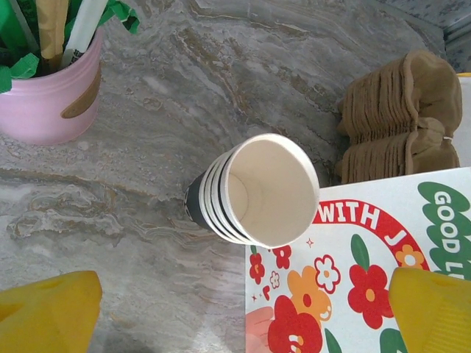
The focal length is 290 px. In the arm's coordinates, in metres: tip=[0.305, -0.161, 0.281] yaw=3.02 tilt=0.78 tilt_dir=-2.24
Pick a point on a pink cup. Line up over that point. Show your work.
Pink cup: at (49, 109)
Going straight down, the gripper lands at: (137, 249)
Offset right in the image: about -0.083 m
Offset up in the image: about 0.108 m
Image right, in the arm's axes = (cos(yaw), sin(yaw)) = (cos(3.02), sin(3.02)) = (-0.993, 0.121)
Image up, in the arm's axes = (-sin(yaw), cos(yaw)) = (-0.121, -0.993)
Move = offset right * image right + offset up * image up = -0.083 * (-0.993, 0.121) + 0.108 * (-0.121, -0.993) = (0.069, -0.117) m
Goal = tip + move = (0.305, -0.161) + (0.069, -0.117) = (0.374, -0.278) m
Length of the move = sqrt(0.069^2 + (-0.117)^2) = 0.136 m
Lined up before moving (within 0.02 m)? 0.136 >= 0.02, so no
